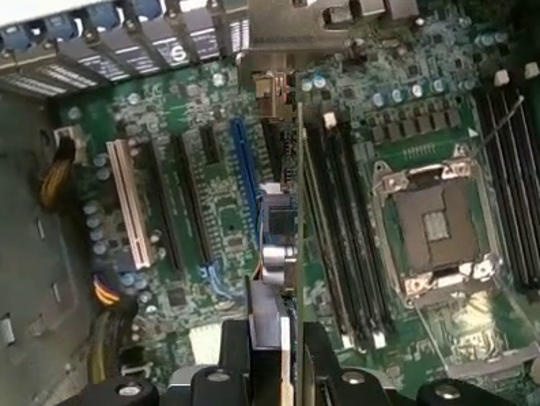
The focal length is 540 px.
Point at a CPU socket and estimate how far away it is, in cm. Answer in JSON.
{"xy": [438, 233], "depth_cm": 35.9}
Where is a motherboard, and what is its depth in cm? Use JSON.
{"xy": [441, 271], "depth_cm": 35.8}
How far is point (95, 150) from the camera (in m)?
0.364
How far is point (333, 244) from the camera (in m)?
0.359
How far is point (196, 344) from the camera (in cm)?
36.0
